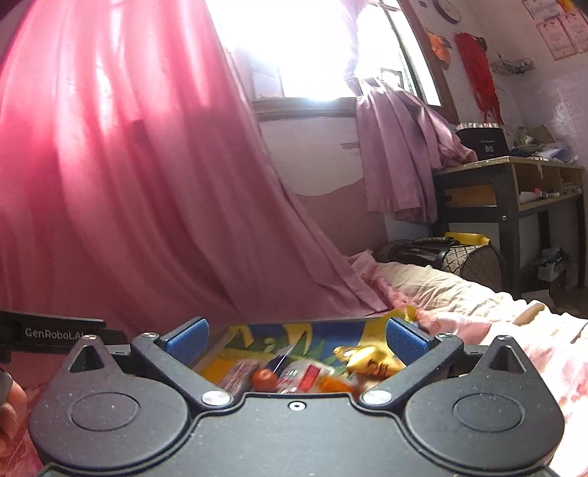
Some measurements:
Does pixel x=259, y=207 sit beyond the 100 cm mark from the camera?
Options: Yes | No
No

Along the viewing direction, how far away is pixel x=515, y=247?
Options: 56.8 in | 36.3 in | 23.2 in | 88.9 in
23.2 in

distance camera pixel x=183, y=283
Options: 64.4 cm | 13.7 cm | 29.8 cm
64.4 cm

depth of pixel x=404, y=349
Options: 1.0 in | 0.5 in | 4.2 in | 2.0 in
4.2 in

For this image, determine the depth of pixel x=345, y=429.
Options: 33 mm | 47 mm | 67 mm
47 mm

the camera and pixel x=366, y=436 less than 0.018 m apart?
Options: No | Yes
No

